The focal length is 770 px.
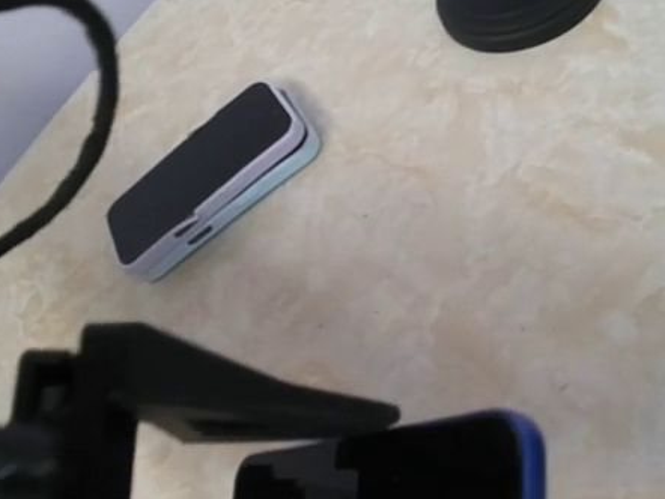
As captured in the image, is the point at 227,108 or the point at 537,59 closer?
the point at 537,59

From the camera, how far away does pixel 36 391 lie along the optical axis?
0.195 metres

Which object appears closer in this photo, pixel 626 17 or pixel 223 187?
pixel 626 17

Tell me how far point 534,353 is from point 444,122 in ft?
0.532

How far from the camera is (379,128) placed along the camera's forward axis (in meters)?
0.471

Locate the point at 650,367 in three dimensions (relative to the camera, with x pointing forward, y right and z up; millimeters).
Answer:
(311, 137, -50)

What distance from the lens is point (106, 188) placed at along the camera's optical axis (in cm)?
59.3

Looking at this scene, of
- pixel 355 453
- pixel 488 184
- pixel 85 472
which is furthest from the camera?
pixel 488 184

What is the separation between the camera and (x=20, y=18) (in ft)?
2.261

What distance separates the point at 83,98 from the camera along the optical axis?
27.23 inches

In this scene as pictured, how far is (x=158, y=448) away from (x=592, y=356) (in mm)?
248

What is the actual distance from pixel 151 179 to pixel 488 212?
0.241 m

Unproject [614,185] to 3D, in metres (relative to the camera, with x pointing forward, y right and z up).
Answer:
(0.366, 0.140, 0.032)

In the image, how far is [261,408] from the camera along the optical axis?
202mm

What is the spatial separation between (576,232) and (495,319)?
0.193 feet

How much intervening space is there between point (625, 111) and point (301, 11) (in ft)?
0.939

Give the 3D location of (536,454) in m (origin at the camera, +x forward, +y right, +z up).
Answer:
(0.167, 0.046, -0.047)

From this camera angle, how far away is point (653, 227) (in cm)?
34.4

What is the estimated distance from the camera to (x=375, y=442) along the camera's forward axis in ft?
0.688

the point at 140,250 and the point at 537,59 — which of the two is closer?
the point at 537,59

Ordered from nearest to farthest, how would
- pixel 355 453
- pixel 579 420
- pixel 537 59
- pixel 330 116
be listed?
1. pixel 355 453
2. pixel 579 420
3. pixel 537 59
4. pixel 330 116

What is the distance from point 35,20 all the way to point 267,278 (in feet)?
1.379

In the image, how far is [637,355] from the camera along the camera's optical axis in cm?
31.7
